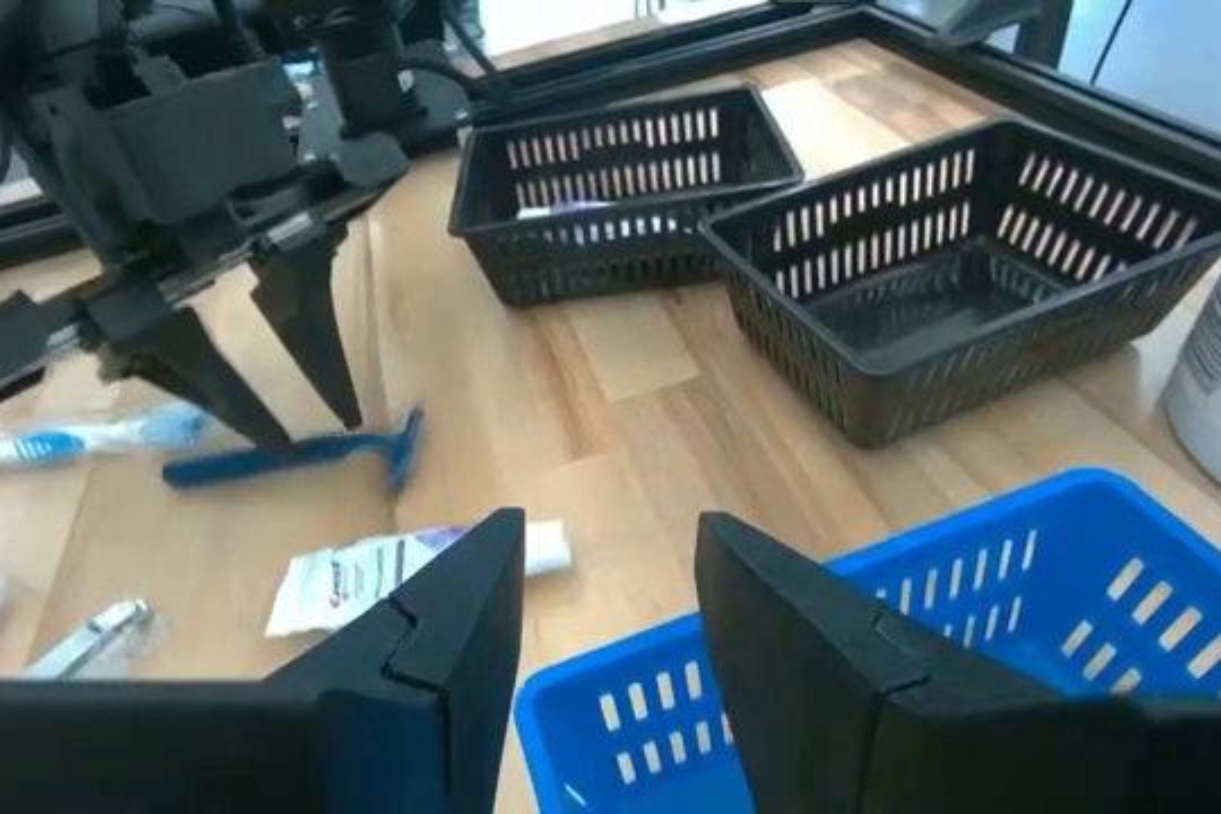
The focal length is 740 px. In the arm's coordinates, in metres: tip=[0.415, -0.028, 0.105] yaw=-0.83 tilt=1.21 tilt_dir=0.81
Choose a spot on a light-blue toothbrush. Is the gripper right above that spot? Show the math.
Light-blue toothbrush: at (41, 444)
Going straight down, the gripper lands: below the picture
Gap right in the picture ≈ -0.270 m
Gap up in the picture ≈ 0.171 m
Picture right, in the arm's axes = (cos(yaw), sin(yaw)) = (cos(-0.83), sin(-0.83)) = (0.675, -0.738)
Picture up, in the arm's axes = (-sin(yaw), cos(yaw)) = (0.738, 0.675)
Move = gap right · picture right + gap up · picture up = -0.270 · (0.675, -0.738) + 0.171 · (0.738, 0.675) = (-0.056, 0.315) m
Goal = tip + move = (0.415, -0.028) + (-0.056, 0.315) = (0.359, 0.287) m
Distance to move = √((-0.056)² + 0.315²) = 0.320 m
Lined up (within 0.02 m)? 0.320 ≥ 0.02, so no
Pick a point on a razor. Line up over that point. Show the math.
Razor: at (297, 460)
Going straight down, the gripper lands: below the picture
Gap right in the picture ≈ -0.143 m
Gap up in the picture ≈ 0.149 m
Picture right, in the arm's axes = (cos(yaw), sin(yaw)) = (cos(-0.83), sin(-0.83)) = (0.675, -0.738)
Picture up, in the arm's axes = (-sin(yaw), cos(yaw)) = (0.738, 0.675)
Move = gap right · picture right + gap up · picture up = -0.143 · (0.675, -0.738) + 0.149 · (0.738, 0.675) = (0.013, 0.206) m
Goal = tip + move = (0.415, -0.028) + (0.013, 0.206) = (0.428, 0.178) m
Distance to move = √(0.013² + 0.206²) = 0.206 m
Lined up to begin with (within 0.02 m)? 0.206 ≥ 0.02, so no
